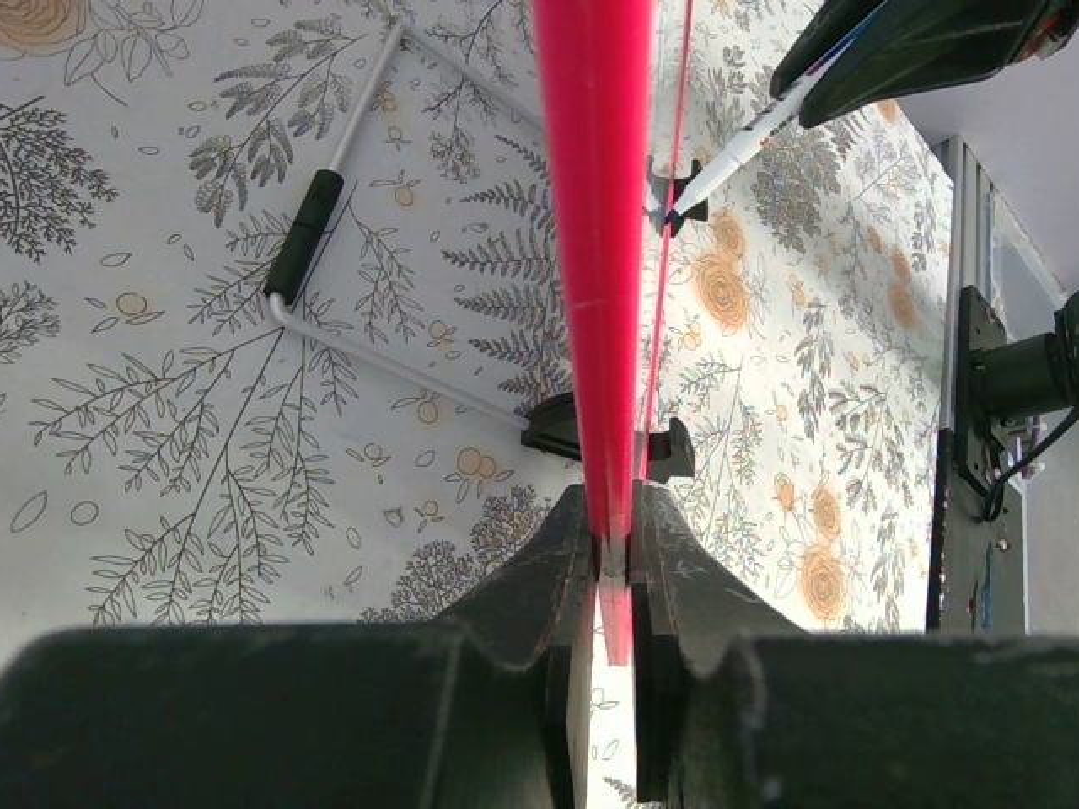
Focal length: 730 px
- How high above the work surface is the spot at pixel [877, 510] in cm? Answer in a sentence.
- The spot at pixel [877, 510] is 0.0 centimeters above the work surface.
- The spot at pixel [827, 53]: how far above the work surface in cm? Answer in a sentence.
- Measured up from the work surface, the spot at pixel [827, 53] is at 13.8 centimeters.
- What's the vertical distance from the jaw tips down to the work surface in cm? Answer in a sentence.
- The tool tip's height over the work surface is 12.6 centimeters.
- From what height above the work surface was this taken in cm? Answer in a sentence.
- The lens's height over the work surface is 23.8 centimeters.
